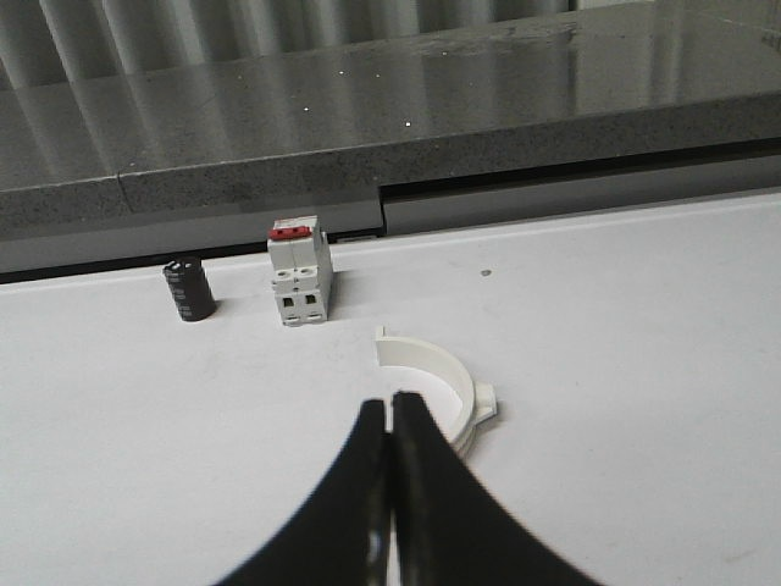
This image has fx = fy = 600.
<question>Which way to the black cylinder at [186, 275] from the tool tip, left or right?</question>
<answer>The answer is left.</answer>
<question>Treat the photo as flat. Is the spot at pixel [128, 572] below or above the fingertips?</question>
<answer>In the photo, the spot at pixel [128, 572] is below the fingertips.</answer>
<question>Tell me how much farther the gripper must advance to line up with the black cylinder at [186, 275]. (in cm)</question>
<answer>Estimated 35.0 centimeters.</answer>
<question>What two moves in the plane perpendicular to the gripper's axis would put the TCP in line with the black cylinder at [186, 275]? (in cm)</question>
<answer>Move the gripper 16.5 centimeters to the left and 9.4 centimeters down.</answer>
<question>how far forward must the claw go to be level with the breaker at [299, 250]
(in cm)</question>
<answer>That'd be 33.5 centimeters.</answer>
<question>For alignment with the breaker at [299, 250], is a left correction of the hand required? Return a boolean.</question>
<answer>True</answer>
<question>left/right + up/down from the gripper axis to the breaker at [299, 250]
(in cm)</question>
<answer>The alignment correction needed for the breaker at [299, 250] in the end effector's frame is 7.1 centimeters to the left and 6.9 centimeters down.</answer>
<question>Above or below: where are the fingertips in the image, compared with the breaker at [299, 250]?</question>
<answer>The fingertips appear below the breaker at [299, 250] in the image.</answer>
